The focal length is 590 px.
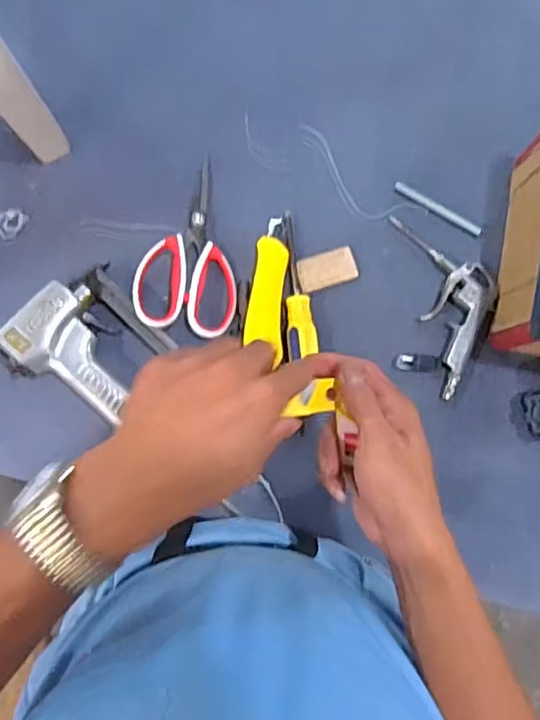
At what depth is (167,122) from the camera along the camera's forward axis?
631 mm

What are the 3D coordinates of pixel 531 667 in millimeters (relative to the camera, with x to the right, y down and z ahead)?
(586, 687, 1305)

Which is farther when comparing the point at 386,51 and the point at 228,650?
the point at 386,51

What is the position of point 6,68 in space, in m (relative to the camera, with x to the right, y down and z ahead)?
(-0.201, -0.222, 0.460)

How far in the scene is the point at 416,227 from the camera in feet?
2.03

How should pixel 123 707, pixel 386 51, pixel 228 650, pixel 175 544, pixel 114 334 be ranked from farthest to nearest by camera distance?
pixel 386 51, pixel 114 334, pixel 175 544, pixel 228 650, pixel 123 707

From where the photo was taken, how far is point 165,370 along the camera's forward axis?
1.074 feet

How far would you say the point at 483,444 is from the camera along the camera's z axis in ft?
1.98

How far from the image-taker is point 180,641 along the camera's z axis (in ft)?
1.05

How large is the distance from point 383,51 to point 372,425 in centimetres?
48.4

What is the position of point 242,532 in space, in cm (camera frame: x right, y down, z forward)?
(-2.4, 15.4, 53.0)

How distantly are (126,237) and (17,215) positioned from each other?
0.11m

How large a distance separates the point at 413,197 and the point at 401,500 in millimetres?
368

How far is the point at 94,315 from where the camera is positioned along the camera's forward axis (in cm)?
59.1

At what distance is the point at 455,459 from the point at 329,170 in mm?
333

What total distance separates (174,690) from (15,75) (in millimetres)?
449

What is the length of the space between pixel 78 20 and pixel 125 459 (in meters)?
0.56

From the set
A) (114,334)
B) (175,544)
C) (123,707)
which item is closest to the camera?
(123,707)

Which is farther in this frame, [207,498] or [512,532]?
[512,532]

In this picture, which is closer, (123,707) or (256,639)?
(123,707)

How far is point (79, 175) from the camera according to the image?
618mm

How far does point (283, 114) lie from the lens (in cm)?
64.2

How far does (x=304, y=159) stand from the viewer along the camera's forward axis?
635 mm
